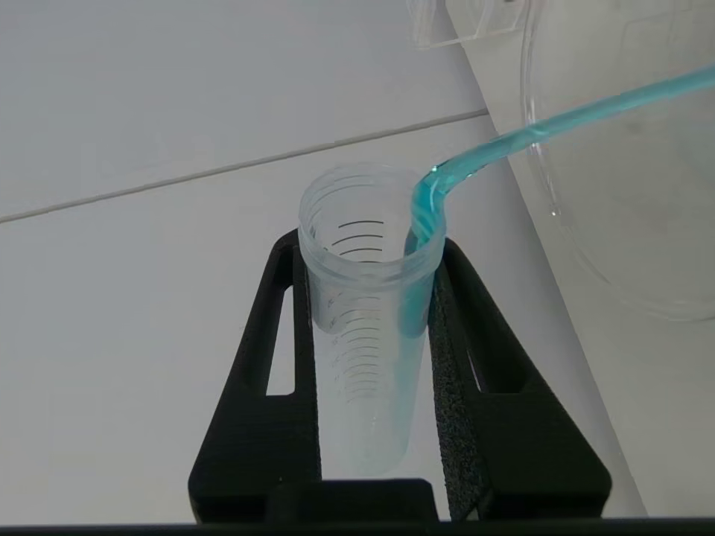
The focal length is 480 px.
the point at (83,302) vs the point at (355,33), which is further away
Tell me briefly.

the point at (355,33)

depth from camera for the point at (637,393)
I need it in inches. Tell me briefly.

The camera is 13.2 inches from the point at (637,393).

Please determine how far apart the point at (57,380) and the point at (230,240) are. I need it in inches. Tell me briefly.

My estimate is 6.6 inches.

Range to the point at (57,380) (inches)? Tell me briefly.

Somewhere near 13.7 inches.

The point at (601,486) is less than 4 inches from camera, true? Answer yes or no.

Yes

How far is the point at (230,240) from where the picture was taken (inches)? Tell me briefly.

The depth is 15.0 inches.

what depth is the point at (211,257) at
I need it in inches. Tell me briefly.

Estimated at 14.8 inches.

